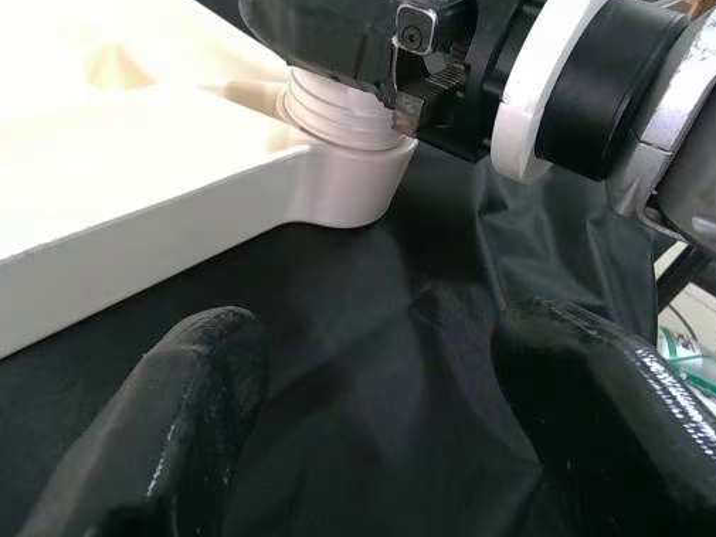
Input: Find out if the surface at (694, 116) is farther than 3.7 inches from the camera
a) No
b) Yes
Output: b)
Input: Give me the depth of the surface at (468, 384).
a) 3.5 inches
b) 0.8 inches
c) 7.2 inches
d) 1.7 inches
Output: c)
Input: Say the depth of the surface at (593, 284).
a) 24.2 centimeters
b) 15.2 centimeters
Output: a)
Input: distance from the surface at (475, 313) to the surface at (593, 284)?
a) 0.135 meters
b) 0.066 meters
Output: b)
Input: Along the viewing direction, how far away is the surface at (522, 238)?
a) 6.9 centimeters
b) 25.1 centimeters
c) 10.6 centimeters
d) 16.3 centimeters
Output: b)
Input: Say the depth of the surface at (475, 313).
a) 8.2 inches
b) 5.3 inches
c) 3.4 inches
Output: a)
